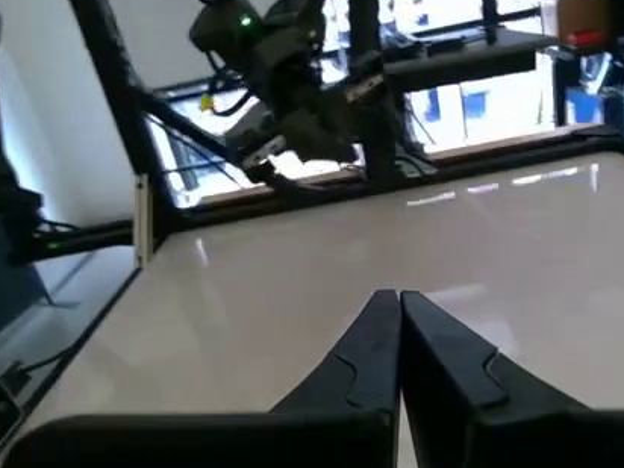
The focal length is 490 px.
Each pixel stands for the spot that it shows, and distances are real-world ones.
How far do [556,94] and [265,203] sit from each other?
8.060 ft

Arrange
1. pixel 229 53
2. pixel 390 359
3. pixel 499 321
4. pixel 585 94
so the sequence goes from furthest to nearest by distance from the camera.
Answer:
pixel 585 94 → pixel 229 53 → pixel 499 321 → pixel 390 359

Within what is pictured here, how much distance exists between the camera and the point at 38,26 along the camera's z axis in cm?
298.1

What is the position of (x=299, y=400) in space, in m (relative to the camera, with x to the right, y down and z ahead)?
(-0.001, 0.021, 0.062)

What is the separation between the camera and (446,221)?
633 mm

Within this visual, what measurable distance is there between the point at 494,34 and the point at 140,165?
873 mm

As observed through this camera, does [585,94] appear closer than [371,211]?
No

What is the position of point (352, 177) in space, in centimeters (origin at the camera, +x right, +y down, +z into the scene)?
(6.8, -9.3, 81.5)

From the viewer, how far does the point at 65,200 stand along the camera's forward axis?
3.473 metres

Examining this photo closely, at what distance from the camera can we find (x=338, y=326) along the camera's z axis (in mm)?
479

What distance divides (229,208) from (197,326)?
1.065 feet

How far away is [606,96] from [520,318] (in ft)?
9.064

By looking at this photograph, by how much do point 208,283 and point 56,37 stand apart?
9.857 feet

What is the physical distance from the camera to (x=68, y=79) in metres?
3.114

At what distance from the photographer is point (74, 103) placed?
3183mm

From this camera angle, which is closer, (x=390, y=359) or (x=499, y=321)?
(x=390, y=359)

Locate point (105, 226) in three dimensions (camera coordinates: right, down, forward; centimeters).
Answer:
(-35.1, -1.3, 87.3)

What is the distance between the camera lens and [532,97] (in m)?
2.748

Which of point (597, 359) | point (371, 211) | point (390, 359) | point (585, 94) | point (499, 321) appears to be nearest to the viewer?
point (390, 359)

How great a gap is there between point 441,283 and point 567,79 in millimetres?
2716

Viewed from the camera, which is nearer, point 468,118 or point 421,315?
point 421,315

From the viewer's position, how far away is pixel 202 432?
0.116 feet

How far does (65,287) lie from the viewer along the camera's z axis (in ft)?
9.432
